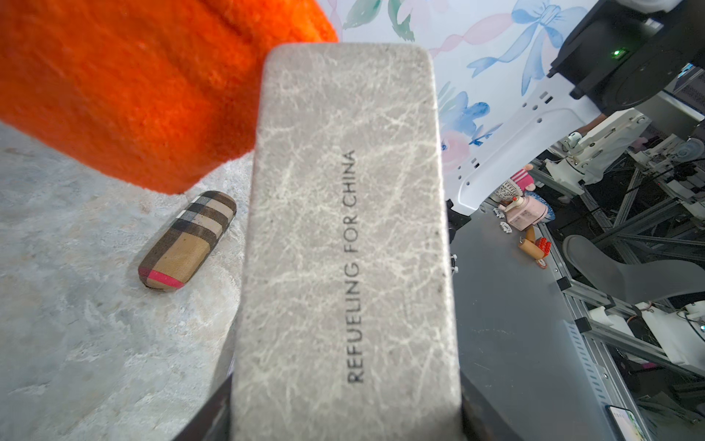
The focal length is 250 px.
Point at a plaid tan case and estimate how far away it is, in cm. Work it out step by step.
Pixel: (186, 241)
Opposite edges: (170, 226), (207, 257)
Span in the image = sqrt((207 - 170)^2 + (257 - 226)^2) = 48 px
Physical span ≈ 6.3 cm
Depth = focal length * physical span / span in the image = 250 * 6.3 / 48 = 32.8 cm
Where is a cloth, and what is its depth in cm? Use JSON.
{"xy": [133, 95], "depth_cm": 9.1}
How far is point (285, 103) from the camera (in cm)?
8.9
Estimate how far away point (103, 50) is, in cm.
8.3
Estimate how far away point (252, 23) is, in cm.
9.0
